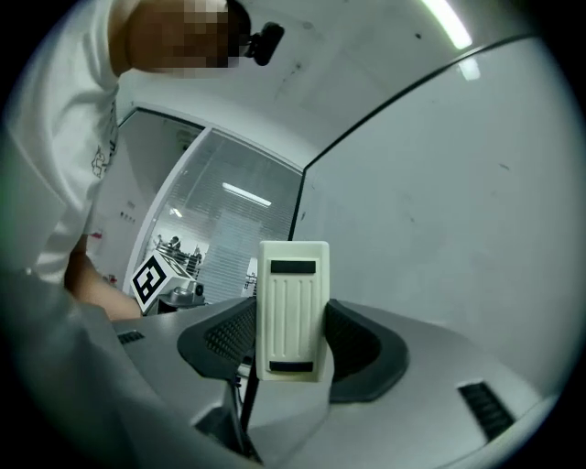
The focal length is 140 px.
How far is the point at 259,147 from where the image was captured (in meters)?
1.202

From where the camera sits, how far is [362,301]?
15.1cm

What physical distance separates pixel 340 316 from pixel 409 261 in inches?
4.45

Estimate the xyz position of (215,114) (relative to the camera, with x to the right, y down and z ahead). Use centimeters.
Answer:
(-79.9, -120.7, 104.2)

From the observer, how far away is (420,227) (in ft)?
0.408

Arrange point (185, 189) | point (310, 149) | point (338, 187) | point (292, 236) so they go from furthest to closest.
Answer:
point (310, 149) → point (185, 189) → point (292, 236) → point (338, 187)

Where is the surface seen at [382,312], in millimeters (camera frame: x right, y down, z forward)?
(47, 42, 60)

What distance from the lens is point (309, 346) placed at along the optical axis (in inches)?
3.01

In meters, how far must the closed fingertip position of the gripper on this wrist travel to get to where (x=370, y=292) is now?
0.110

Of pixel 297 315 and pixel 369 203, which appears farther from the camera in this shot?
pixel 369 203

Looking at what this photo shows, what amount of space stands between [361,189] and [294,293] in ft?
0.725

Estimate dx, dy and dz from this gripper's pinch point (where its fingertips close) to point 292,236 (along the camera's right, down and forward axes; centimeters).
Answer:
(0.3, -4.3, 27.7)

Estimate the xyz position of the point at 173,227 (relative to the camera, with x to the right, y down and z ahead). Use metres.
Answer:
(-0.807, -0.036, 0.755)

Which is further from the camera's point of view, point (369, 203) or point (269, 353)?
point (369, 203)

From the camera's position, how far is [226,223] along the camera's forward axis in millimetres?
945

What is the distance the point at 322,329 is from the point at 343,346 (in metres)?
0.023

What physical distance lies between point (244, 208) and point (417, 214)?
1057mm

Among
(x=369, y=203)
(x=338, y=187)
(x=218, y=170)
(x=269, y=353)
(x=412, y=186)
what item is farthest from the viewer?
(x=218, y=170)

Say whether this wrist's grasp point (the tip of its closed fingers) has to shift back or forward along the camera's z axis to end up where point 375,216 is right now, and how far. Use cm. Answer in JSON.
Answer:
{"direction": "forward", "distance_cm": 7.8}

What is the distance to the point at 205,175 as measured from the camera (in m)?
0.917

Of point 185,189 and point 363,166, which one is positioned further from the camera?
point 185,189

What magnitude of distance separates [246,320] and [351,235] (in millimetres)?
189

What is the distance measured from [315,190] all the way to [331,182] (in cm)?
6.7

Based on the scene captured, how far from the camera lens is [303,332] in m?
0.081

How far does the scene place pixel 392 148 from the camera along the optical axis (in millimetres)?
191

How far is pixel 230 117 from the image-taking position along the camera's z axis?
3.651 ft

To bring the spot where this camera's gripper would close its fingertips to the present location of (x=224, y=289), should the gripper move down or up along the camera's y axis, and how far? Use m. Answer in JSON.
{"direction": "down", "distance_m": 0.331}
